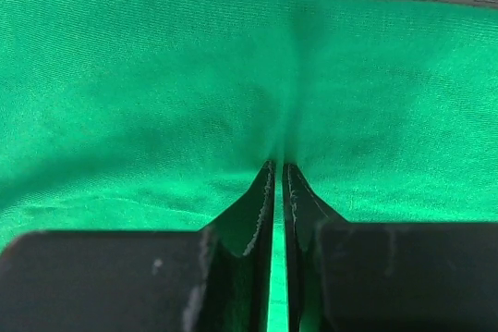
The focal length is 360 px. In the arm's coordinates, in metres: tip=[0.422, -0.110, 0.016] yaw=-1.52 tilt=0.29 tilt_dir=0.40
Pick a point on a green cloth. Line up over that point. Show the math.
Green cloth: at (147, 89)
Going straight down, the gripper lands at: (280, 168)
Offset right in the picture ~ -0.051 m
Offset up in the picture ~ 0.033 m
Picture right, in the arm's axes = (cos(yaw), sin(yaw)) = (cos(-1.52), sin(-1.52)) = (0.051, -0.999)
Picture up, in the arm's axes = (-sin(yaw), cos(yaw)) = (0.999, 0.051)
Move = offset right * picture right + offset up * picture up = -0.051 * (0.051, -0.999) + 0.033 * (0.999, 0.051) = (0.030, 0.053) m
Target = tip + move = (0.422, -0.110) + (0.030, 0.053) = (0.452, -0.057) m
Length of the move = sqrt(0.030**2 + 0.053**2) = 0.061 m
Lined up before the move (within 0.02 m)? 0.061 >= 0.02, so no
